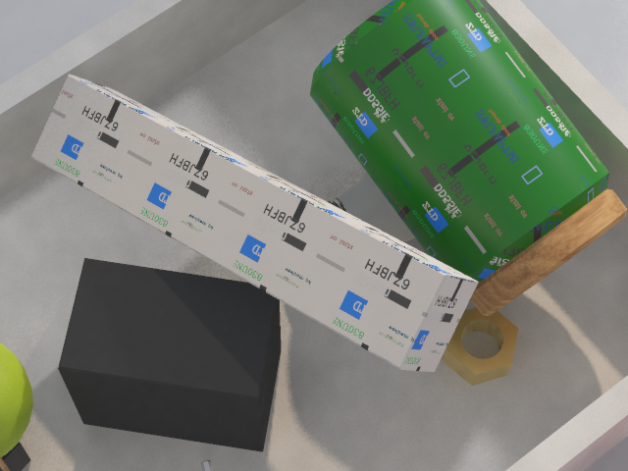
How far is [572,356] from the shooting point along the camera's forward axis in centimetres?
72.1

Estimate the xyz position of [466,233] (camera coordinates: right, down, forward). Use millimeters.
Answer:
(66, -1, 642)

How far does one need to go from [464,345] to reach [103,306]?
0.610ft

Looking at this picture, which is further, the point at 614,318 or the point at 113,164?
the point at 614,318

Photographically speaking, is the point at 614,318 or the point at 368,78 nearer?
the point at 368,78

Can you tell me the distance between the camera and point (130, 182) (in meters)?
0.65

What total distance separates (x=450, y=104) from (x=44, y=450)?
0.25 m

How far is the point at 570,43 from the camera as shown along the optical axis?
2.614 feet

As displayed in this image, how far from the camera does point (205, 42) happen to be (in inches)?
30.16

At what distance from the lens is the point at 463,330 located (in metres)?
0.71

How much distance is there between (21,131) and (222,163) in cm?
13.4

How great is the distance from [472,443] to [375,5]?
248 millimetres

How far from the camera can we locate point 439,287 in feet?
1.91

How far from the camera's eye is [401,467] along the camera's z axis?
0.70 meters

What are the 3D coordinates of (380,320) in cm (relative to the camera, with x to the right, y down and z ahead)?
(2.7, 3.4, 59.1)

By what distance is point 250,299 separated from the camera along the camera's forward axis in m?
0.64

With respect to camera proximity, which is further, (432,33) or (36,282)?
(36,282)
